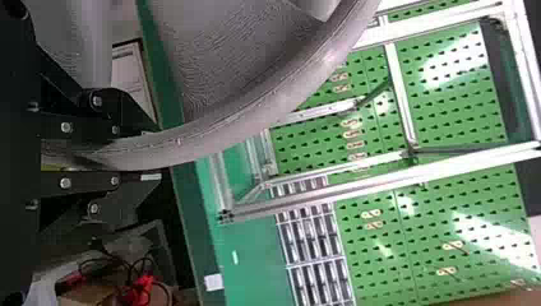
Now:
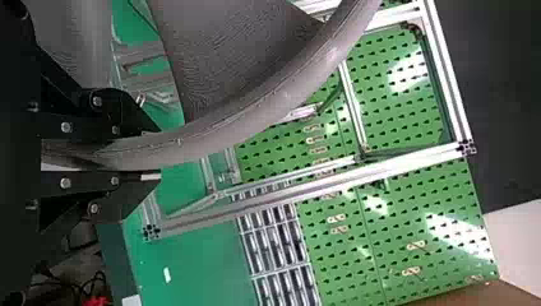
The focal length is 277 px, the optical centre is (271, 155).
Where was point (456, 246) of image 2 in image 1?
[496, 249]
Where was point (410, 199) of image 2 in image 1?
[448, 198]
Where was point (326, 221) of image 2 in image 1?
[360, 216]
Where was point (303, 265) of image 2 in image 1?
[337, 259]
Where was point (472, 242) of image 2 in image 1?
[514, 246]
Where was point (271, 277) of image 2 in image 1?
[305, 268]
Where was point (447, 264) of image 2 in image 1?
[485, 266]
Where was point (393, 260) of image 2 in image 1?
[428, 259]
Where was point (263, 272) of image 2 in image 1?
[298, 262]
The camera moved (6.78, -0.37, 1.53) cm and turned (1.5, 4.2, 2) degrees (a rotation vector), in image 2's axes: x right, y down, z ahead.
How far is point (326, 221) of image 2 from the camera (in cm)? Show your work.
Same point in image 1: (360, 216)
Lens distortion: small
Corrected for the turn = (360, 216) rotated by (-1.5, -4.2, -2) degrees = (341, 220)
Disparity in x = 341 − 326 = 15 px
Pixels from centre = 341 − 271 = 70 px
Depth = (focal length × move right − pixels from centre × move ahead) ÷ disparity = (277 × 6.78 − 70 × 1.53) ÷ 15 = (1878.06 − 107.1) ÷ 15 = 1770.96 ÷ 15 = 118.1 cm
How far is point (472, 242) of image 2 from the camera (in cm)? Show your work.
Same point in image 1: (514, 246)
Lens distortion: small
Corrected for the turn = (514, 246) rotated by (-1.5, -4.2, -2) degrees = (485, 241)
Disparity in x = 485 − 472 = 13 px
Pixels from centre = 485 − 271 = 214 px
Depth = (focal length × move right − pixels from centre × move ahead) ÷ disparity = (277 × 6.78 − 214 × 1.53) ÷ 13 = (1878.06 − 327.42) ÷ 13 = 1550.64 ÷ 13 = 119.3 cm
